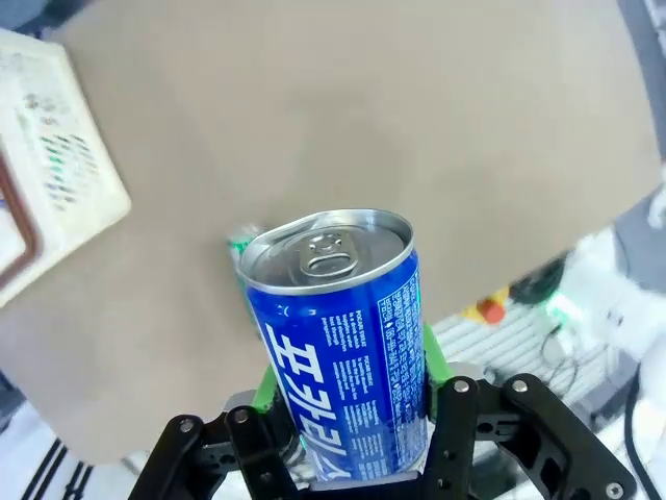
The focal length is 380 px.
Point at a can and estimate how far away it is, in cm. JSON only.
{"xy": [331, 276], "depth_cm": 9.6}
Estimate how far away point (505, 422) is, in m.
0.098
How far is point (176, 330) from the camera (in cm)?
46.7
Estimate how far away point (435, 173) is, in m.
0.448
